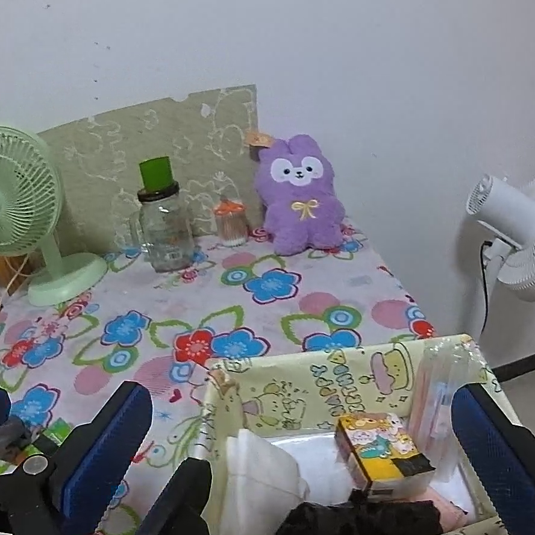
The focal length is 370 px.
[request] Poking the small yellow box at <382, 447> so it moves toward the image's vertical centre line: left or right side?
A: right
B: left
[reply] A
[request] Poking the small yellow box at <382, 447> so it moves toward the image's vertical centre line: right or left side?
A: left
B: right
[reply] B
